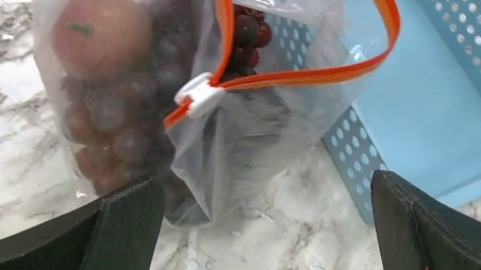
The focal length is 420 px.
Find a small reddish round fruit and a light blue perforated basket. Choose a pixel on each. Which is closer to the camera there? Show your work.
Small reddish round fruit: at (102, 33), depth ~ 22.4 cm
Light blue perforated basket: at (468, 107), depth ~ 42.6 cm
Comparison: 22.4 < 42.6
Closer: small reddish round fruit
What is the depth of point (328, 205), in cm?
34.5
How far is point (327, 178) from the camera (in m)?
0.356
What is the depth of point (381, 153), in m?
0.284
